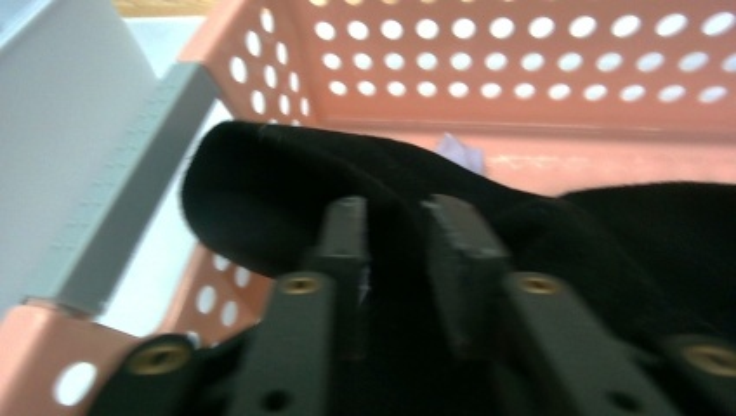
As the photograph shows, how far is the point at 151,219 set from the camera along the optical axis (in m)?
0.103

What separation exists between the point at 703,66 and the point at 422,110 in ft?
0.375

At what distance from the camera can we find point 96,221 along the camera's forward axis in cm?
8.9

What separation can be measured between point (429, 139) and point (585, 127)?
0.246ft

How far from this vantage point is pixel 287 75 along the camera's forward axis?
0.167m

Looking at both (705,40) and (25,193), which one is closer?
(705,40)

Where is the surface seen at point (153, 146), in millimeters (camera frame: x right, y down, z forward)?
(-58, -17, 103)

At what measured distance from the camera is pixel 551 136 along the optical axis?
18.3cm

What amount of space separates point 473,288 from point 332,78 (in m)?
0.142

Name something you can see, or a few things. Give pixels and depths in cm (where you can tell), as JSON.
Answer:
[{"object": "small pale scrap", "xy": [460, 153], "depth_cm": 16.9}, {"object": "black cloth", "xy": [287, 186]}, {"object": "pink basket", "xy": [519, 61], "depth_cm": 16.2}]

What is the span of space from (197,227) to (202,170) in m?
0.016

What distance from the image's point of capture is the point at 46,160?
0.175m

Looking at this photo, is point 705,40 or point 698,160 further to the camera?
point 698,160

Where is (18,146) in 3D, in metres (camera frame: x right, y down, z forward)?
(-0.152, -0.027, 0.163)

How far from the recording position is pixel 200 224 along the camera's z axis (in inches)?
4.08

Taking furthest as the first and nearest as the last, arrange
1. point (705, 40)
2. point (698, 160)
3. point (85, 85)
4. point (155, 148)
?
point (85, 85) > point (698, 160) > point (705, 40) > point (155, 148)

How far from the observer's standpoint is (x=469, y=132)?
0.624 feet

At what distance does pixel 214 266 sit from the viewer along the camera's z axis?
0.110 meters
